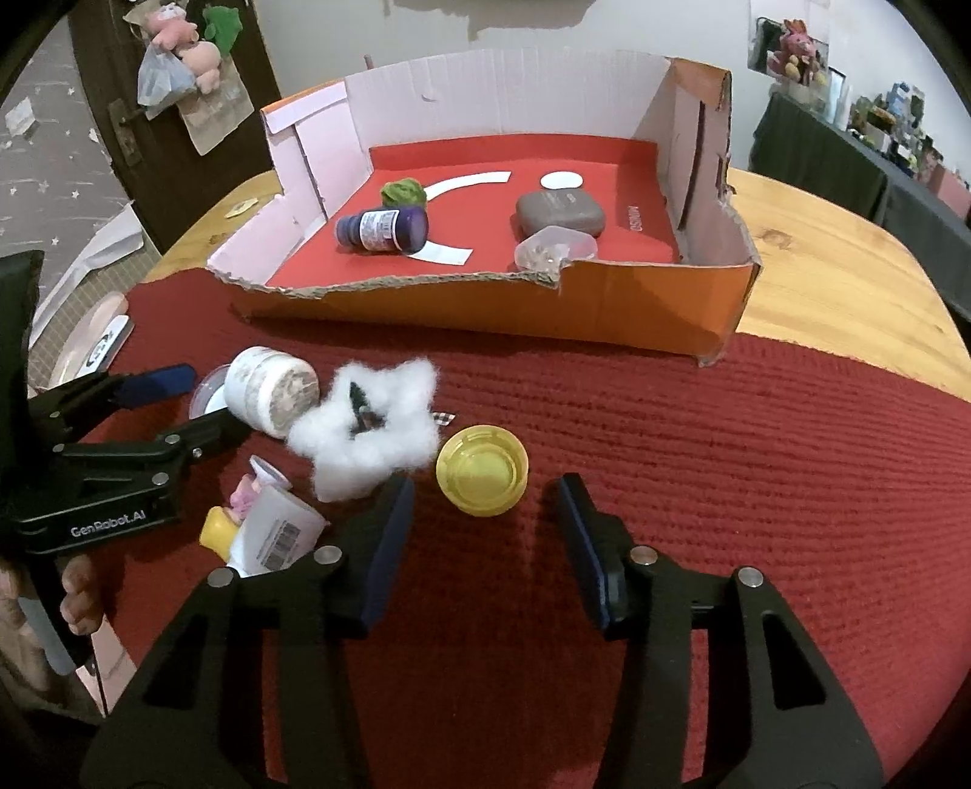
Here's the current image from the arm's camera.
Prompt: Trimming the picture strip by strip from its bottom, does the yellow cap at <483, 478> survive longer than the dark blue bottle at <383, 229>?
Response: no

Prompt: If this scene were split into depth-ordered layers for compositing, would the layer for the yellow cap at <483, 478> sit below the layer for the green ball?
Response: no

